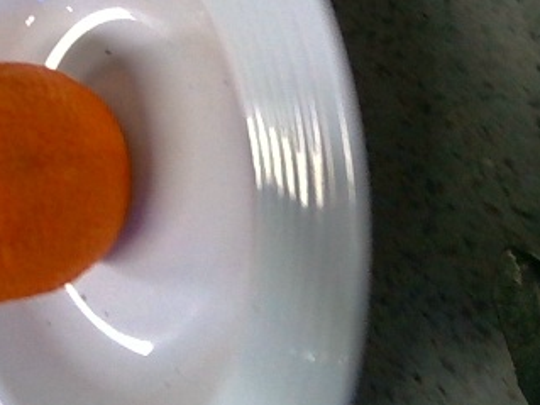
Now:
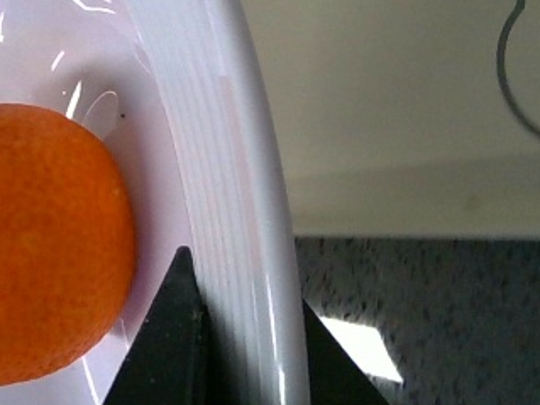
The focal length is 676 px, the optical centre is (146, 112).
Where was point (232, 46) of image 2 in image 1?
moved
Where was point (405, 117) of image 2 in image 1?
out of view
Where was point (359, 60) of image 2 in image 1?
out of view
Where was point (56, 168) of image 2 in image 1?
moved
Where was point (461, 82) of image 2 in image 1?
out of view
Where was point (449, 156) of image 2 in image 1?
out of view
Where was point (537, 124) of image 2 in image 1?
out of view
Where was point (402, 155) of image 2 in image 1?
out of view
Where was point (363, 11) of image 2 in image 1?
out of view
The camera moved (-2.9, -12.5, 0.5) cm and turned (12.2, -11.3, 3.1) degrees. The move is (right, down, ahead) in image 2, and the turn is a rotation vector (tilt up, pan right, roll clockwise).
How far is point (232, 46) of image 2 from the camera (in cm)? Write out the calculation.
Same point in image 1: it moved, so can't triangulate
Depth by eye ≈ 7.2 cm
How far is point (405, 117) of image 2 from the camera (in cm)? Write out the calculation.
Same point in image 1: out of view, so can't triangulate
Depth by eye ≈ 19.7 cm
